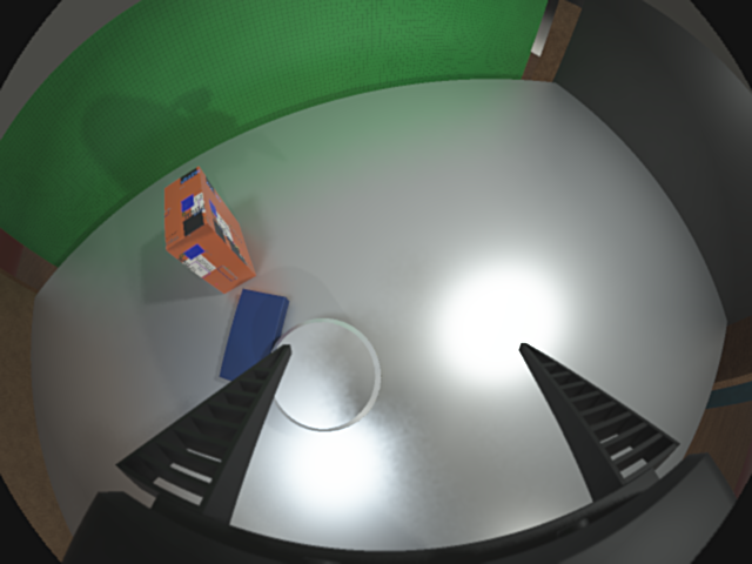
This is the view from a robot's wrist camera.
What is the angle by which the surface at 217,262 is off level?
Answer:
90°
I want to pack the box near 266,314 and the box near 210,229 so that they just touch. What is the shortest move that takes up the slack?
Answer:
12 millimeters
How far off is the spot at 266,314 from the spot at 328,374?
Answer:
81 millimeters
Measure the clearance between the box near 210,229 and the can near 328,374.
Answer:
77 millimeters
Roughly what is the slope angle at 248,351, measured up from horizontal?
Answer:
0°
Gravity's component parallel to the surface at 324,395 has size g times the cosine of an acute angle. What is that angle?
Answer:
90°
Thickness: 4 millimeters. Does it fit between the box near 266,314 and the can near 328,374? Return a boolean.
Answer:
True
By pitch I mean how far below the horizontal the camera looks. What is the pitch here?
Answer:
68°
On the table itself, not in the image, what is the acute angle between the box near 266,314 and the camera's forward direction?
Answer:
9°
